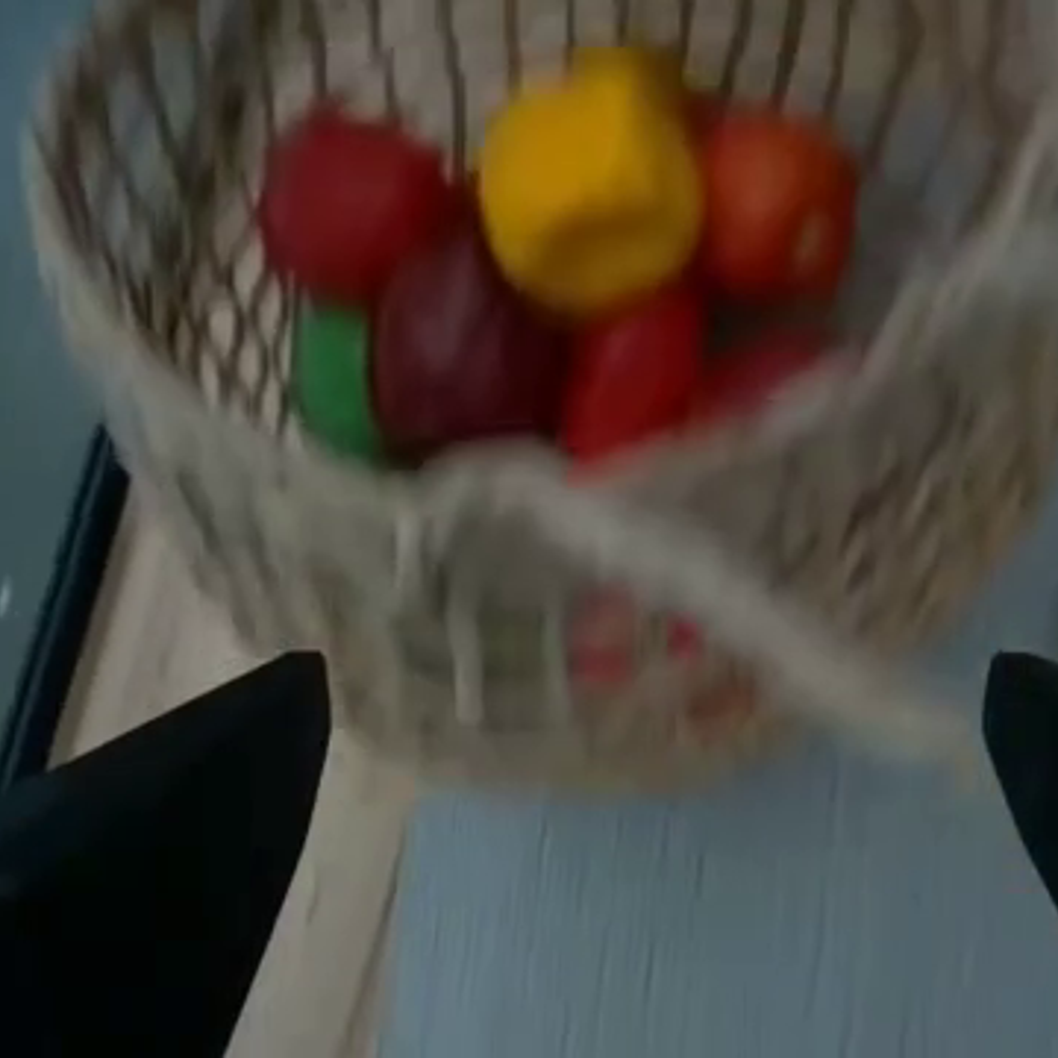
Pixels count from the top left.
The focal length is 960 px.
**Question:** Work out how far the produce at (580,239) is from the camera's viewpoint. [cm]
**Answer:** It's 31.9 centimetres away.

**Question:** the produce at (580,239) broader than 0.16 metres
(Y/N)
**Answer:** N

